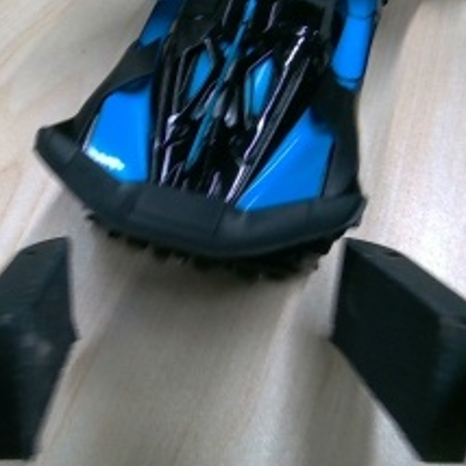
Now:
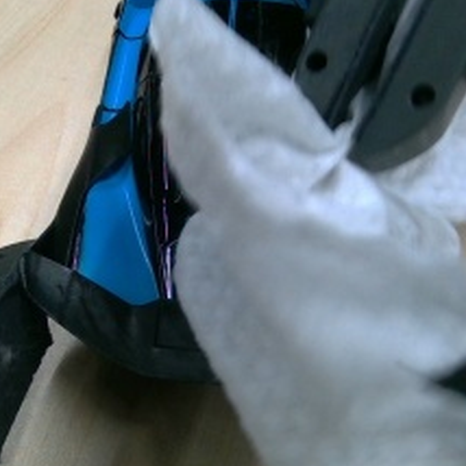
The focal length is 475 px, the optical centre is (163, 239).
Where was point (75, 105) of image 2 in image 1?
[93, 75]
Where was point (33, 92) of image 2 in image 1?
[54, 62]
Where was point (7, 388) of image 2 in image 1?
on the gripper
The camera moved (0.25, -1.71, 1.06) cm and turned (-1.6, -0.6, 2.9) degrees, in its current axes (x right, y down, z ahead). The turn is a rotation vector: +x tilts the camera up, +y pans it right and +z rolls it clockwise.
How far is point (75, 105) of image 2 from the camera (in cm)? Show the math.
Match in image 1: (93, 75)
Lens distortion: small
Corrected for the turn = (93, 75) rotated by (1.6, 0.6, -2.9) degrees = (89, 64)
Shift in y = 64 - 105 = -41 px
Pixels from centre = 64 - 239 = -175 px
Depth = (focal length * move down - pixels from centre * move ahead) / shift = (475 * (-1.71) - (-175) * 1.06) / (-41) = (-812.25 - (-185.5)) / (-41) = -626.75 / (-41) = 15.3 cm
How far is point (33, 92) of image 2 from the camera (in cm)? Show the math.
Match in image 1: (54, 62)
Lens distortion: small
Corrected for the turn = (54, 62) rotated by (1.6, 0.6, -2.9) degrees = (49, 53)
Shift in y = 53 - 92 = -39 px
Pixels from centre = 53 - 239 = -186 px
Depth = (focal length * move down - pixels from centre * move ahead) / shift = (475 * (-1.71) - (-186) * 1.06) / (-39) = (-812.25 - (-197.16)) / (-39) = -615.09 / (-39) = 15.8 cm
